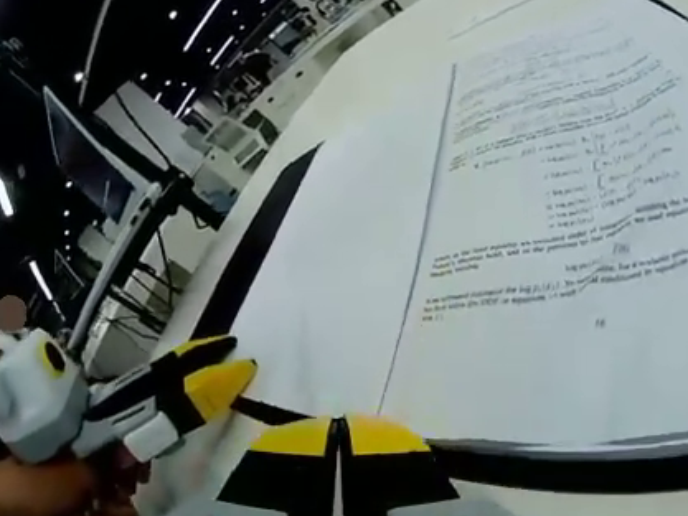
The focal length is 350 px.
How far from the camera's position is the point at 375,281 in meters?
0.166

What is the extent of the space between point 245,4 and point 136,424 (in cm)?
638.7

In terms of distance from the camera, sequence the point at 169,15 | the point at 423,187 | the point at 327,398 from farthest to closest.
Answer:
1. the point at 169,15
2. the point at 423,187
3. the point at 327,398

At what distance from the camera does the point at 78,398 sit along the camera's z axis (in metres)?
0.167

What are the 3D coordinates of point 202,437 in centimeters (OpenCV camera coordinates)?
(-10.0, 12.7, 20.8)

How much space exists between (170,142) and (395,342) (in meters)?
4.972

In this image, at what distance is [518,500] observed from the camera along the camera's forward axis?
7.0 cm

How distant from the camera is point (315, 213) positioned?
11.05 inches

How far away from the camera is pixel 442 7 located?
19.76 inches

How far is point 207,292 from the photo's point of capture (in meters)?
0.395

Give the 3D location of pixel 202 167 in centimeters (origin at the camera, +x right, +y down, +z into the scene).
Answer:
(-167.6, -109.3, 381.1)

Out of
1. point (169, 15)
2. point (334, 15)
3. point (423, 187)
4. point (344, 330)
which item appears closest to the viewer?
point (344, 330)

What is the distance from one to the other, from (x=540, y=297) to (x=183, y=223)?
205.4cm

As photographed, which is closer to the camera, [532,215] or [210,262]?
[532,215]

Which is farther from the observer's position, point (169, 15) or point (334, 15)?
point (334, 15)

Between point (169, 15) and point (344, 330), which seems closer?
point (344, 330)

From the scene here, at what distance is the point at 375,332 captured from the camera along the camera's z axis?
145 mm

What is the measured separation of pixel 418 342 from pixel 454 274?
3.0 cm

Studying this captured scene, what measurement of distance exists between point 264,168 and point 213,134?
9.575 feet

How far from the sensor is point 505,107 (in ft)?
0.556

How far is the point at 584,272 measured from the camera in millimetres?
89

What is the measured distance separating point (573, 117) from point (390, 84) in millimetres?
295

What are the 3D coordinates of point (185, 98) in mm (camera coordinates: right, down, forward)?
(-2541, -2633, 4828)
